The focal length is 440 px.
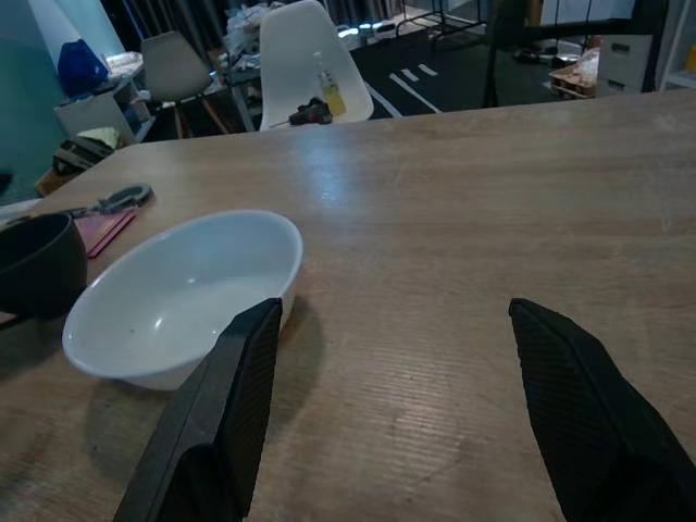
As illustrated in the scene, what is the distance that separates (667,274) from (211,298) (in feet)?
0.991

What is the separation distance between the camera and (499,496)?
0.191 metres

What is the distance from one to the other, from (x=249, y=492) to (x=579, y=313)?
0.794 ft

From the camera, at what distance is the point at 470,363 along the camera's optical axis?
0.825ft

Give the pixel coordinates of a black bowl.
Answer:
[38,265]

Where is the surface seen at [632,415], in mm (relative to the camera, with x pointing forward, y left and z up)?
(69, -44, -25)

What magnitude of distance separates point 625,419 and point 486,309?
0.721 feet

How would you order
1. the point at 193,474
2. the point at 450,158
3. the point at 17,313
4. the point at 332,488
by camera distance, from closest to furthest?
the point at 193,474
the point at 332,488
the point at 17,313
the point at 450,158

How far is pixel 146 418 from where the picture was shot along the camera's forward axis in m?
0.271

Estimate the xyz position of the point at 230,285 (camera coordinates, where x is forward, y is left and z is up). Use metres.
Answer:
(0.329, 0.089, -0.024)

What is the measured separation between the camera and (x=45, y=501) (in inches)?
9.49

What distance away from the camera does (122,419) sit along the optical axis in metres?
0.275

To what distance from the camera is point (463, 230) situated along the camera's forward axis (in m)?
0.360

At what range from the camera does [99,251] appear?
0.484m

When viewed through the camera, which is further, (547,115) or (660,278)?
(547,115)

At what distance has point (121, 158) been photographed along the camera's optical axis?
29.49 inches

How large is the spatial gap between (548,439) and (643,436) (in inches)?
0.90

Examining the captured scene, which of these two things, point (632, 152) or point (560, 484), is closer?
point (560, 484)
